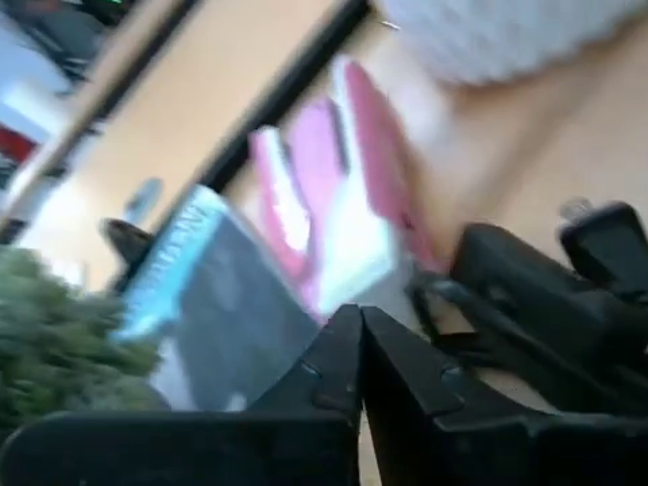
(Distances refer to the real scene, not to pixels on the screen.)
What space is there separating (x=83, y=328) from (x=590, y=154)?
0.189 m

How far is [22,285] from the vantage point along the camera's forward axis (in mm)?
133

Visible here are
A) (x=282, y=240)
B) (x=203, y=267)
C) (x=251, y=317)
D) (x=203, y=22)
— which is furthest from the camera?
(x=203, y=22)

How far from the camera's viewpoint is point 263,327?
203 mm

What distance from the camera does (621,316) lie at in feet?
0.308

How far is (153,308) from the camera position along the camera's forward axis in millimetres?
282

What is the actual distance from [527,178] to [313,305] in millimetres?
92

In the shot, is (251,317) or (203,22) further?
(203,22)

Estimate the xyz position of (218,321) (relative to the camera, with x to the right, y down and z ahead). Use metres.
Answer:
(-0.057, 0.042, 0.229)

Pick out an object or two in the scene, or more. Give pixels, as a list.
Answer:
- black cord plug (625, 263)

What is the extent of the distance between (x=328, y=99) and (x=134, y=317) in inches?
7.61

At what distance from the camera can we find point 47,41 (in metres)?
2.372

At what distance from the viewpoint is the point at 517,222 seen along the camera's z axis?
0.517 feet

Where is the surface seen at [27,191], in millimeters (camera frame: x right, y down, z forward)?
(-1531, -268, 2171)

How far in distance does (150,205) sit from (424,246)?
345mm

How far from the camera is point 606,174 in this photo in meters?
0.145

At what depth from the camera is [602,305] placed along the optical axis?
0.096 m

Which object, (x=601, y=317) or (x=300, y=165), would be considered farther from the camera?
(x=300, y=165)
